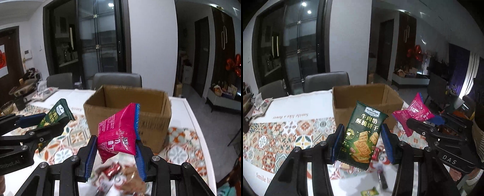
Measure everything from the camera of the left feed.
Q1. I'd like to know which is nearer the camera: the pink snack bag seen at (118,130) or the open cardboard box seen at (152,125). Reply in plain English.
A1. The pink snack bag is closer to the camera.

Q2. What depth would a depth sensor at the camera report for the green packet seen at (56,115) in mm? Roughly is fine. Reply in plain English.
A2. Its depth is about 129 millimetres.

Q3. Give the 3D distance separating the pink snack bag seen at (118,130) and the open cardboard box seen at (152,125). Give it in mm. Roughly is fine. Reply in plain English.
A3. I get 167 millimetres.

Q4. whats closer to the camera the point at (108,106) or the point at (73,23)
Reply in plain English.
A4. The point at (108,106) is closest.

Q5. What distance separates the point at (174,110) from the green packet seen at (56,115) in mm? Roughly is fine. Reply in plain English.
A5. approx 532 millimetres

